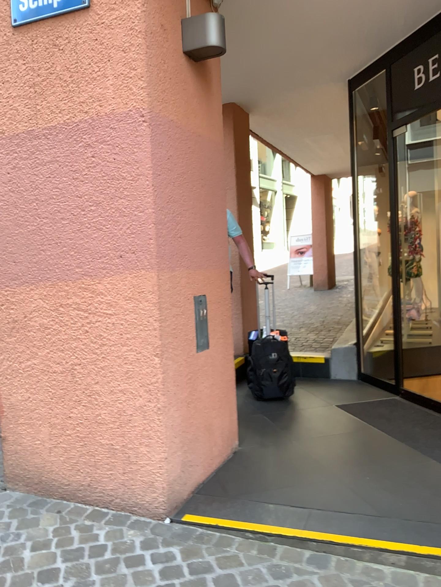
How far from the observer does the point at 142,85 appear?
2.22 metres

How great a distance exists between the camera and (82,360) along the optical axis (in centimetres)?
241

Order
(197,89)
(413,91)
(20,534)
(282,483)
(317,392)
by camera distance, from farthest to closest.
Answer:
(317,392), (413,91), (197,89), (282,483), (20,534)

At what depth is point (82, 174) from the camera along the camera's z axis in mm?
2344

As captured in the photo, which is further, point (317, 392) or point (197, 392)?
point (317, 392)

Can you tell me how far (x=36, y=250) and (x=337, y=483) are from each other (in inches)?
76.0

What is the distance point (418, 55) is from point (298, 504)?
10.5 feet

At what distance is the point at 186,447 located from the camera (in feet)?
8.14

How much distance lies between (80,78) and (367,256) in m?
3.00

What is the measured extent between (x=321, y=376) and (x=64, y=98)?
358 cm

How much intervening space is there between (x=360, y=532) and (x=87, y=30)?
2544 mm

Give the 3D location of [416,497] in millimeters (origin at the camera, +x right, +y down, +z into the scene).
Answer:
(922, 978, 2340)

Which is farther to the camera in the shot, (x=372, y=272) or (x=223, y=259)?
(x=372, y=272)

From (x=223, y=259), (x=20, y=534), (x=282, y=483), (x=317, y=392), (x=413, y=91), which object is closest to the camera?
(x=20, y=534)

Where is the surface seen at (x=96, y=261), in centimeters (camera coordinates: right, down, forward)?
(-60, -14, 235)

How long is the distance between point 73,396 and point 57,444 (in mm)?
278

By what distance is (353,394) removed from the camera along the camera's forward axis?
4246 millimetres

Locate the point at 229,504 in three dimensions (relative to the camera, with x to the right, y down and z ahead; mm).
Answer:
(40, 1018, 2357)

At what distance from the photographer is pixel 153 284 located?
2271 mm

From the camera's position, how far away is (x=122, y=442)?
2357 mm

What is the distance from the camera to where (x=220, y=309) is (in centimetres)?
294

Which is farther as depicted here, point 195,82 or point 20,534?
point 195,82

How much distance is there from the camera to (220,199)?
294cm
